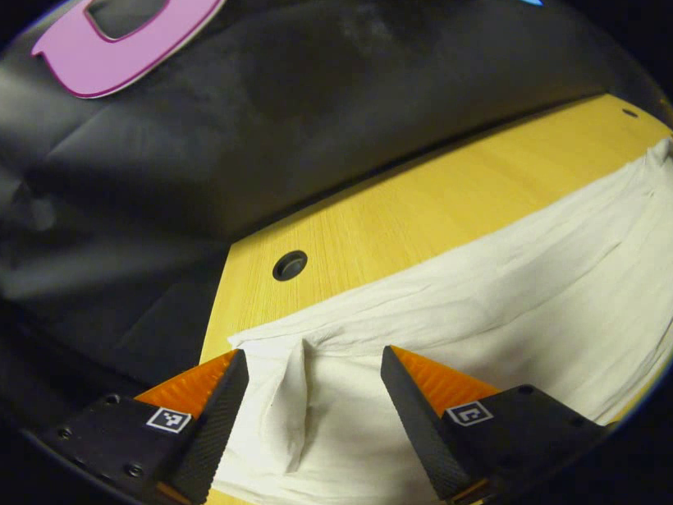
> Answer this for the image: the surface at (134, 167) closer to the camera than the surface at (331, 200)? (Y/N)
Y
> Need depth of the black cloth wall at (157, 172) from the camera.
11.5 inches
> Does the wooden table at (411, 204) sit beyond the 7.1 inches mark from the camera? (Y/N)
Y
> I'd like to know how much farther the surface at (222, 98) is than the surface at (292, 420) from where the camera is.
3.2 inches
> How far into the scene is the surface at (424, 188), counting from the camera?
13.6 inches
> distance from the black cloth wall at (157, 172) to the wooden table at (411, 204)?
14.1 inches
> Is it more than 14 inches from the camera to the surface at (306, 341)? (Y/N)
N
